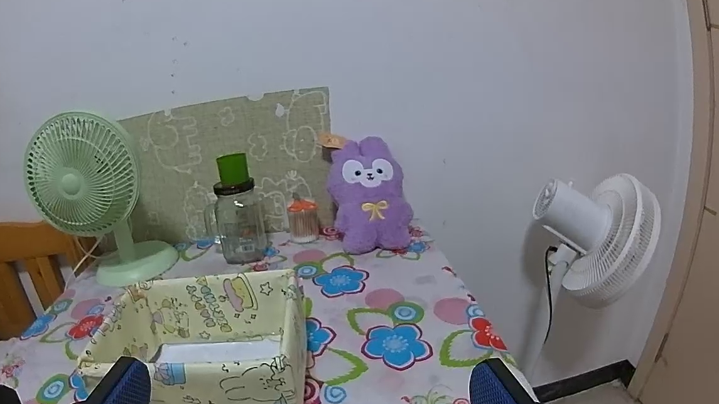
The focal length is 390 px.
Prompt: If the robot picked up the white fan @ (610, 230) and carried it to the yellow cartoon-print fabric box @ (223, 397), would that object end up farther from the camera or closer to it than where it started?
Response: closer

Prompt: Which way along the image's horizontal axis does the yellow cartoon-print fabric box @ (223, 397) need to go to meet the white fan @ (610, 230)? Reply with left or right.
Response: right

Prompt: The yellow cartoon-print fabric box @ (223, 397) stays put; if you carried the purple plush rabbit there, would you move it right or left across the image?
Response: left

